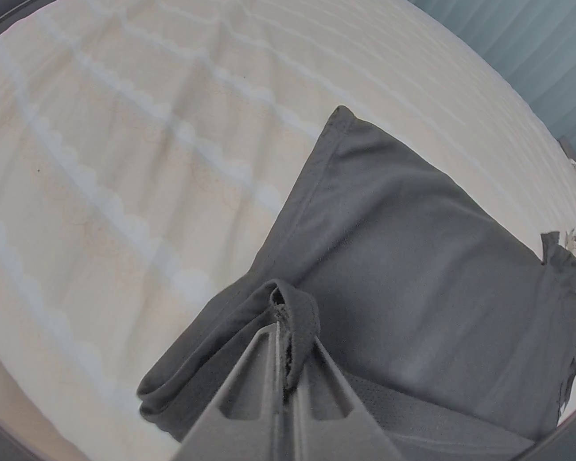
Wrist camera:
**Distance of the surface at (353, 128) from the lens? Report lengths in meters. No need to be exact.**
0.19 m.

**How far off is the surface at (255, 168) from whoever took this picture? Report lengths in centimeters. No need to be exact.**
16 cm.

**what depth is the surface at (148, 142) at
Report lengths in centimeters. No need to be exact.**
14 cm.

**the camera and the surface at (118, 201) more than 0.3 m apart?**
No.

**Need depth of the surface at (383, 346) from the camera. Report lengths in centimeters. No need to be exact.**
14 cm.

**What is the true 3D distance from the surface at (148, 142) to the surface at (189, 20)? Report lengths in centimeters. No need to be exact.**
21 cm.

